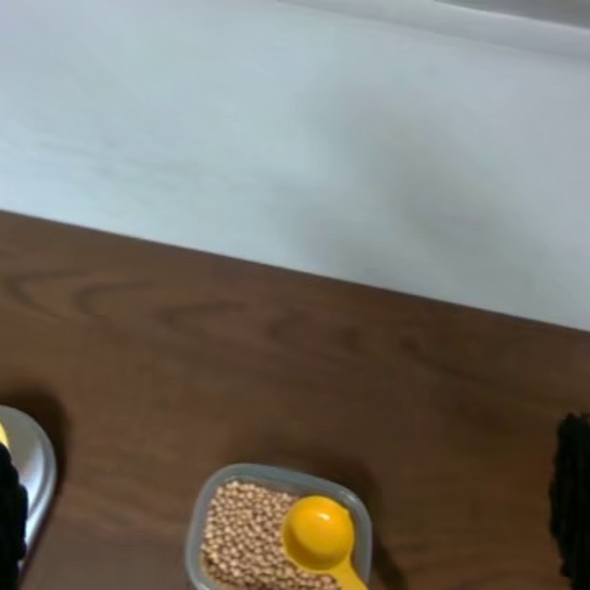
To line the gripper up with the bright yellow scoop at (318, 523), it should move 0.042m to the right and 0.331m down.
In the gripper's forward direction, the gap from the tips to the bright yellow scoop at (318, 523) measures 0.289m.
